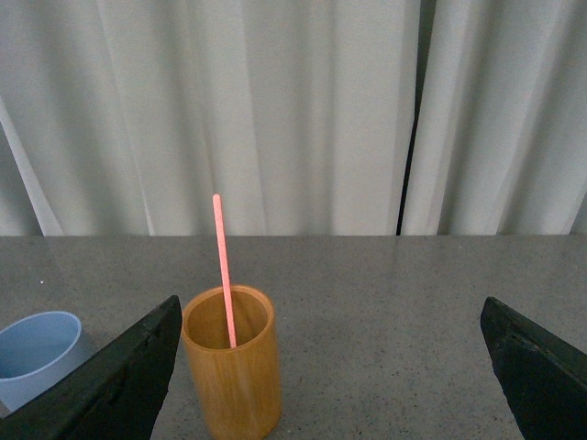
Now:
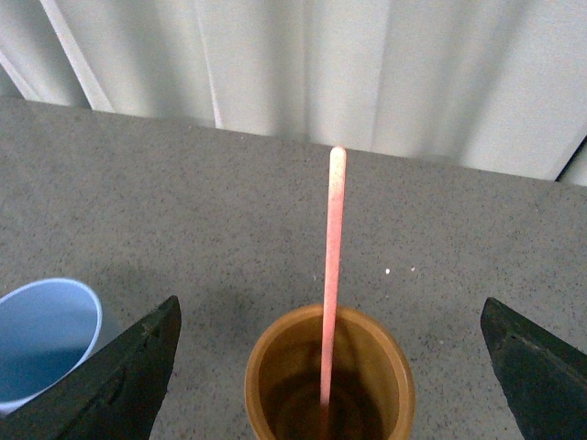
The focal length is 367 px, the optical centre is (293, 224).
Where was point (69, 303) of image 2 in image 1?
[49, 334]
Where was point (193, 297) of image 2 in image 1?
hidden
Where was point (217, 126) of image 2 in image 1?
[151, 233]
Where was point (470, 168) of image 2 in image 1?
[337, 235]
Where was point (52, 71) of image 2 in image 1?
[12, 209]
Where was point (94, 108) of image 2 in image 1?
[45, 234]
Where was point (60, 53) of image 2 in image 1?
[21, 195]
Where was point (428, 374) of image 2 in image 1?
[316, 357]
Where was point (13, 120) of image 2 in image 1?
out of view
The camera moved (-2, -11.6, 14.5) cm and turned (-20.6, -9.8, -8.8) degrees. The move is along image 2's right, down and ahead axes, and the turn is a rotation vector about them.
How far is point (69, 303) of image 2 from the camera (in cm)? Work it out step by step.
Same point in image 1: (49, 334)
Lens distortion: small
With the camera's turn undone = (49, 334) rotated by (20.6, 9.8, 8.8) degrees = (133, 166)
Parallax in y = 166 - 303 = -137 px
Pixels from centre = 166 - 224 = -58 px
Depth = (focal length · move down - pixels from centre · move ahead) / parallax = (367 · (-11.6) - (-58) · 14.5) / (-137) = (-4257.2 - (-841)) / (-137) = -3416.2 / (-137) = 24.9 cm
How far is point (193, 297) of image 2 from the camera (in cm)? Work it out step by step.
Same point in image 1: hidden, so can't triangulate
Depth by eye ≈ 34.1 cm
